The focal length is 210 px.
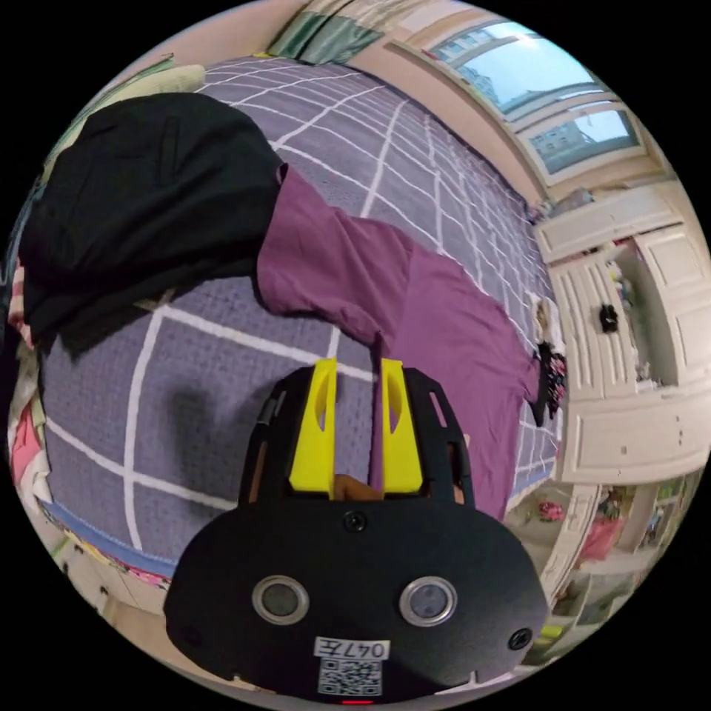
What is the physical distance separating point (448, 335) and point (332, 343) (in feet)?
0.770

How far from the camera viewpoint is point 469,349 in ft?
1.324

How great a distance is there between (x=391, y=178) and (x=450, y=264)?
23.6cm

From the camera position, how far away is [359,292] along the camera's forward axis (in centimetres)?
24.9

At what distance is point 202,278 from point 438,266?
380 mm

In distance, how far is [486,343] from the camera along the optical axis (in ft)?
1.486

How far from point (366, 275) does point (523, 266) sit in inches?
44.87

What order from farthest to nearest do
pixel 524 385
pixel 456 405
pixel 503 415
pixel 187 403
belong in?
pixel 524 385 → pixel 503 415 → pixel 456 405 → pixel 187 403

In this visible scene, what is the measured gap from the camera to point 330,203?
0.846 feet

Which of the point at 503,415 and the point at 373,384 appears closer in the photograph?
the point at 373,384

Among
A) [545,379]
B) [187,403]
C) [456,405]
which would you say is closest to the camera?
[187,403]

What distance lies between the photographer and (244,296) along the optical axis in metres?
0.193

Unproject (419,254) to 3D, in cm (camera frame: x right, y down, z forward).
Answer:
(10.4, -18.5, 32.7)

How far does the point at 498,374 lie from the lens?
480 millimetres

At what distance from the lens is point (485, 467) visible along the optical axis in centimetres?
40.2

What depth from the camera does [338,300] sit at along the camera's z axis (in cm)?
22.3

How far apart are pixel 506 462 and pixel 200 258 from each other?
0.766 metres

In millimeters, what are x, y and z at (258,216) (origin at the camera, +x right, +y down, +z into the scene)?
(-93, -132, 151)

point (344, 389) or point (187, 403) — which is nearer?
point (187, 403)

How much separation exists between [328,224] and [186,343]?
7.71 inches

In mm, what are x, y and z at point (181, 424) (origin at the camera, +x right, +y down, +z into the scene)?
(-166, 60, 146)

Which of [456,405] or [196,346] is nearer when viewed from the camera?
[196,346]

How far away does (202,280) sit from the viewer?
16.9 cm
